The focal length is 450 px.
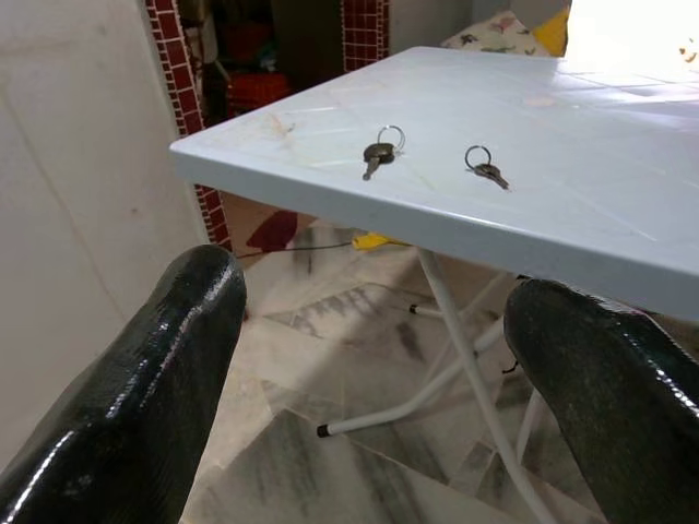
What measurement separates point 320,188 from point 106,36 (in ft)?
2.246

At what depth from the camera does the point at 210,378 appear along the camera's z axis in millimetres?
81

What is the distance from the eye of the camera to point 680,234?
0.347m

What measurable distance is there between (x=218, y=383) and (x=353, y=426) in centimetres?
94.1

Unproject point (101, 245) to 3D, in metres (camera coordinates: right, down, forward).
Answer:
(-0.525, -0.027, 0.920)

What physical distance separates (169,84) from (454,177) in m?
0.746

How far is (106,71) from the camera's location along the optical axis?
0.858 metres

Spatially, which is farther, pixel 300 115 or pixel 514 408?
pixel 514 408

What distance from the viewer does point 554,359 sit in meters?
0.087

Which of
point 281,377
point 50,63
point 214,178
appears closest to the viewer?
point 214,178

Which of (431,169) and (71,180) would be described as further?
(71,180)

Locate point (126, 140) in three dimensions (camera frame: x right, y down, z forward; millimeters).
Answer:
(-468, -242, 912)

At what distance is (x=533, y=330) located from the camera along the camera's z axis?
0.095 m

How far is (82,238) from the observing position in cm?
88.8

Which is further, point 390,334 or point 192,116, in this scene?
point 390,334

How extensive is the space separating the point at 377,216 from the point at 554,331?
34.8 cm

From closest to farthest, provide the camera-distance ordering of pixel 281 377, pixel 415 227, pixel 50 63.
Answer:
pixel 415 227
pixel 50 63
pixel 281 377

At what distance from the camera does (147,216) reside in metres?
0.993

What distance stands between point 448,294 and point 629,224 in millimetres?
340

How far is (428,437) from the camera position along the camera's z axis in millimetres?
990

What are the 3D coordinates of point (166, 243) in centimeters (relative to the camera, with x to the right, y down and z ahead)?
(-44.2, -3.4, 104.9)

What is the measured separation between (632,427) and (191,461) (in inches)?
2.75

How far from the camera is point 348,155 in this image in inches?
20.12
